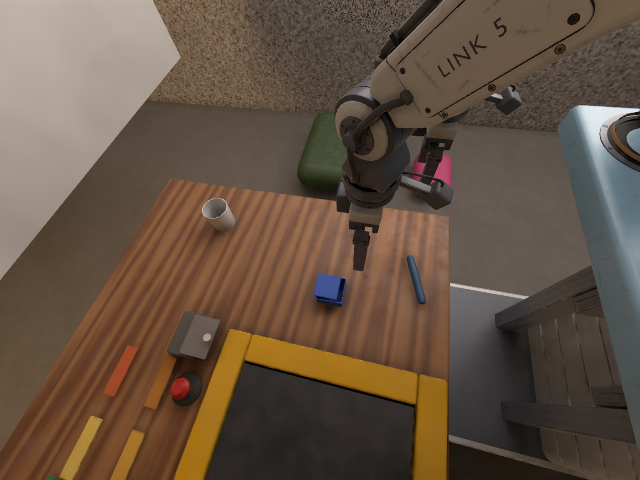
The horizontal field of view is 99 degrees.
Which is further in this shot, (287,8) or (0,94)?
(287,8)

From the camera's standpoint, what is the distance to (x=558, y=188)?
1576mm

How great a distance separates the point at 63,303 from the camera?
1480 millimetres

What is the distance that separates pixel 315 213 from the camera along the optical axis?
2.486ft

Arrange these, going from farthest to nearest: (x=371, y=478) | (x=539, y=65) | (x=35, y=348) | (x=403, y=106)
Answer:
1. (x=35, y=348)
2. (x=371, y=478)
3. (x=403, y=106)
4. (x=539, y=65)

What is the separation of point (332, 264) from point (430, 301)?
24.0 centimetres

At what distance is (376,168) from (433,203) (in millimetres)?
93

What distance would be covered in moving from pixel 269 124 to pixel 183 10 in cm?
79.2

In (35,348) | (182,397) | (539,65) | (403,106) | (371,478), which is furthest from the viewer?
(35,348)

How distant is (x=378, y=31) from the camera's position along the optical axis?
4.979 feet

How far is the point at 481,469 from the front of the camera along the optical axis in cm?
101.6

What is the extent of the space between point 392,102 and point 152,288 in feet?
2.356

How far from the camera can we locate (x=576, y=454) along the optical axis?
73.2 centimetres

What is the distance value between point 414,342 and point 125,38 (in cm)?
138.2

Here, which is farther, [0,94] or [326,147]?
[326,147]

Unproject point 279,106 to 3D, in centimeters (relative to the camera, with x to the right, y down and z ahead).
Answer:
(-31.0, -102.0, 208.9)

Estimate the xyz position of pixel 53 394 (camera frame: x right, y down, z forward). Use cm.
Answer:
(-57.2, 33.2, 58.7)

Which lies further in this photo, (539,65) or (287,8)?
(287,8)

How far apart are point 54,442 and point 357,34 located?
6.590 ft

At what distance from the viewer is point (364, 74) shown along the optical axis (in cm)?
173.8

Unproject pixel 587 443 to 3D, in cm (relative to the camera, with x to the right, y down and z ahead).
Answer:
(69.0, 52.5, 70.5)

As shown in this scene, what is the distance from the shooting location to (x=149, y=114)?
7.333ft

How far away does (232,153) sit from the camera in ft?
6.350
